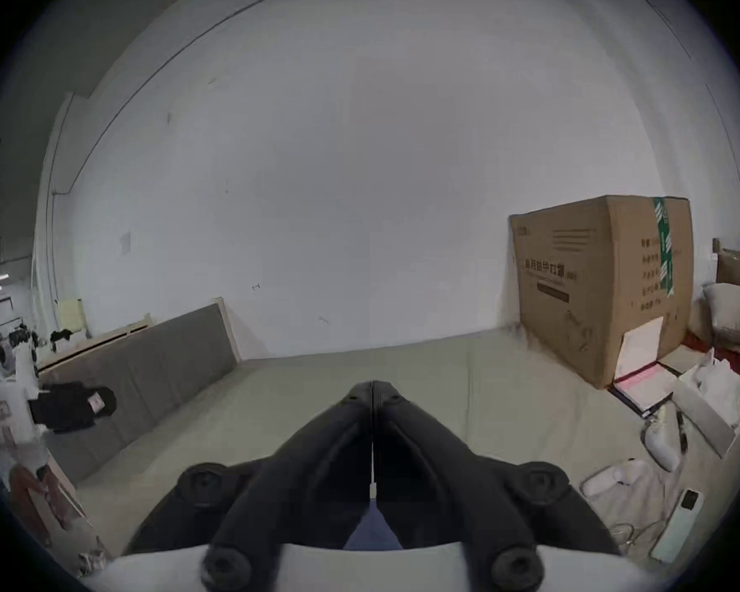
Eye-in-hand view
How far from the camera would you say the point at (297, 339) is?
116.9 centimeters
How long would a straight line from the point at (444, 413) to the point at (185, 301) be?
156.4 centimeters
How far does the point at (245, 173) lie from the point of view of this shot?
103.6 centimeters
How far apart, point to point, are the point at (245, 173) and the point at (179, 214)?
57.9 centimeters
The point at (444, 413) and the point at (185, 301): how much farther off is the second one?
68.9 centimeters
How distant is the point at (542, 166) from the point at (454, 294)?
75.5 centimeters
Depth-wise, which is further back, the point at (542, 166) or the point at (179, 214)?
The point at (179, 214)
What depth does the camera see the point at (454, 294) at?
102.0 centimeters
